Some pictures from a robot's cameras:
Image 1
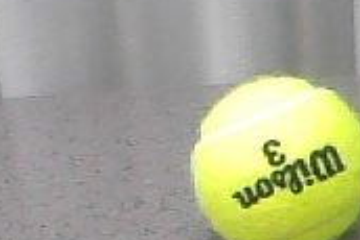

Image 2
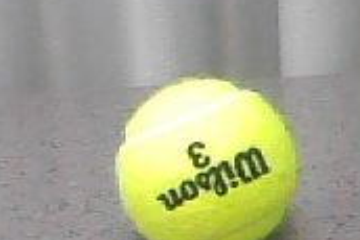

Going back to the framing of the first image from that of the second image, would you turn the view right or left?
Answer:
Left.
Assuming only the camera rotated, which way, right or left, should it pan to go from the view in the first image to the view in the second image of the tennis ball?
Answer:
Right.
